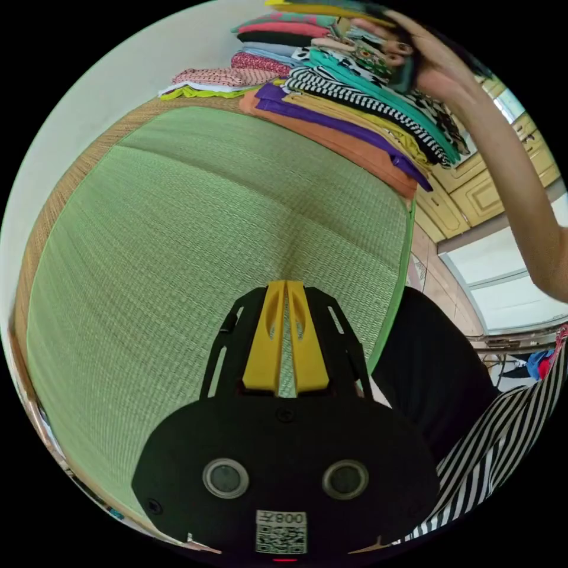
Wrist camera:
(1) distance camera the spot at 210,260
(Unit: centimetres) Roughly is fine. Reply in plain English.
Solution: It's 14 centimetres away.
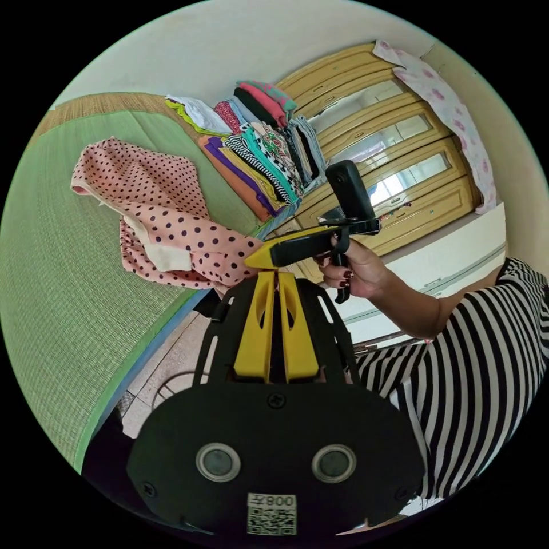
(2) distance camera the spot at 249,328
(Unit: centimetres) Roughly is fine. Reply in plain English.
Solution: It's 8 centimetres away.
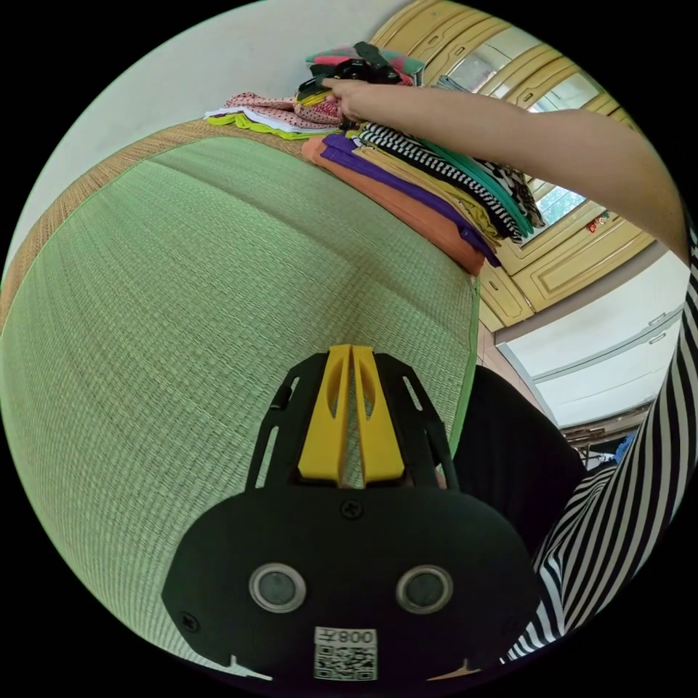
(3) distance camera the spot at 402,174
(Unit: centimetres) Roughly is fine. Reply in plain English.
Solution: It's 22 centimetres away.
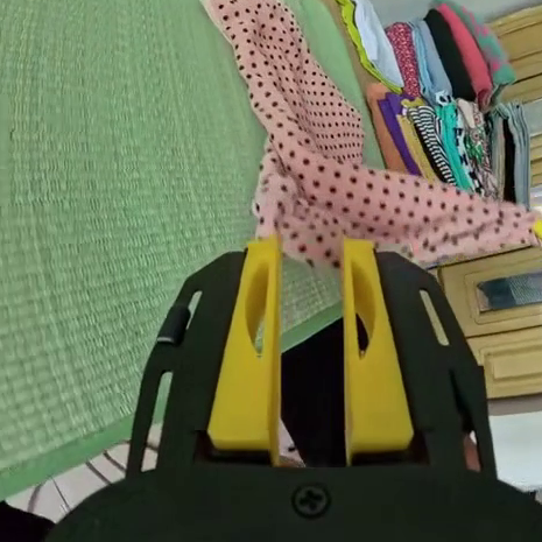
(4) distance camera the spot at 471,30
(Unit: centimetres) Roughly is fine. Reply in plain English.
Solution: It's 77 centimetres away.
